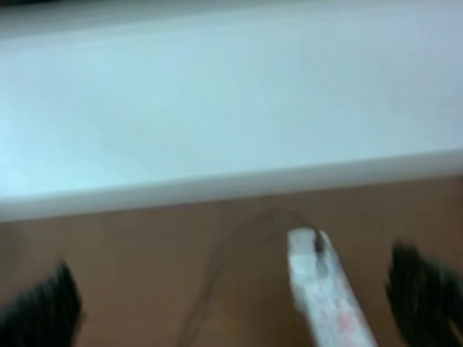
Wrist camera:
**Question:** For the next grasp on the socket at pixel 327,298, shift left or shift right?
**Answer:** right

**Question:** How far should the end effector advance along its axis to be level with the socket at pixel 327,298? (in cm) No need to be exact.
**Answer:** 25

